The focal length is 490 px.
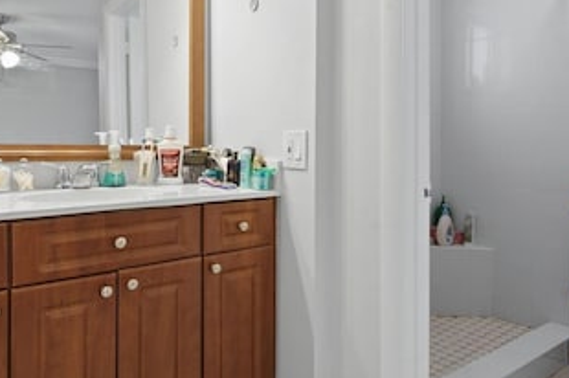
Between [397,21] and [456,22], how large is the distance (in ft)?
6.32

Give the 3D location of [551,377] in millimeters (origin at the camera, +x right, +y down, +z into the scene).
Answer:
(1244, 858, 2345)

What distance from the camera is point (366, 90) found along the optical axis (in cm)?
149

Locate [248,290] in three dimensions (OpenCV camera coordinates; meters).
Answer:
(-0.12, 0.34, 1.73)

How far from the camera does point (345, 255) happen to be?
1.62 metres

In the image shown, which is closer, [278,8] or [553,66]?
[278,8]

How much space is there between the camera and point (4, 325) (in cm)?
129

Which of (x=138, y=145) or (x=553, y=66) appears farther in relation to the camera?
(x=553, y=66)

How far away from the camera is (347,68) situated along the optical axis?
1.55m

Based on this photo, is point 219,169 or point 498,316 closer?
point 219,169

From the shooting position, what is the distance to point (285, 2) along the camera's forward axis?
1.66 meters

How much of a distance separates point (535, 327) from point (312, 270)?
1764 mm

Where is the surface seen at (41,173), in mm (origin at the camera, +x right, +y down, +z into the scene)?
(-878, -66, 1802)

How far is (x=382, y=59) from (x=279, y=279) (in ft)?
2.82

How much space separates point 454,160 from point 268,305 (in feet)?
6.15

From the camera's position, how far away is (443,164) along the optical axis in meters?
3.21

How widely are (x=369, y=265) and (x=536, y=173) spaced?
1.68 metres

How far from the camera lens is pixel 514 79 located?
2751mm

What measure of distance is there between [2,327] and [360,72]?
47.2 inches

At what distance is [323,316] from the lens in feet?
5.43

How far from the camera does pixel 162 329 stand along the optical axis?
5.07 ft

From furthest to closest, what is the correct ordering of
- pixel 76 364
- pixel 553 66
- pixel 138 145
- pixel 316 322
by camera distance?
pixel 553 66 → pixel 138 145 → pixel 316 322 → pixel 76 364

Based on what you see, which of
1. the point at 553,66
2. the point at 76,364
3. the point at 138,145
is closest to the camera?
the point at 76,364
